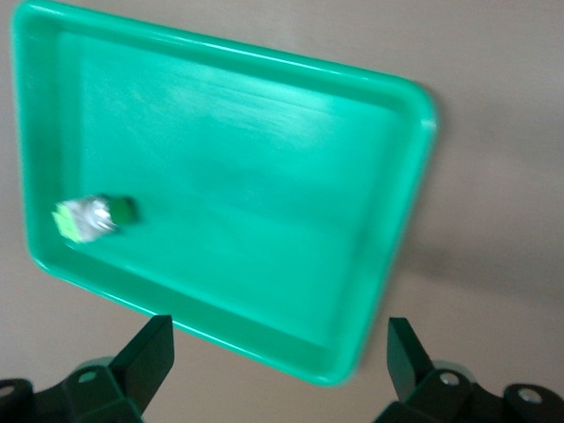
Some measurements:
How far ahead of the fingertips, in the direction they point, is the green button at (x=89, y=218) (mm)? 162
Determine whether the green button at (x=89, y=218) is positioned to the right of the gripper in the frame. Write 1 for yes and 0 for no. 0
